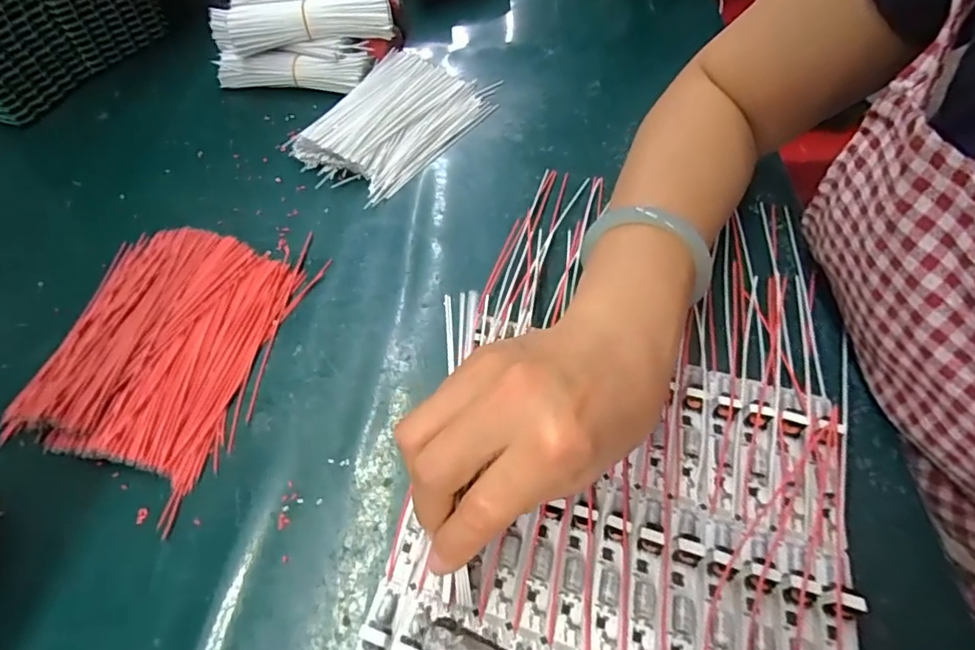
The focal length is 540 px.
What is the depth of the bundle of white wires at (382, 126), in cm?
45.5
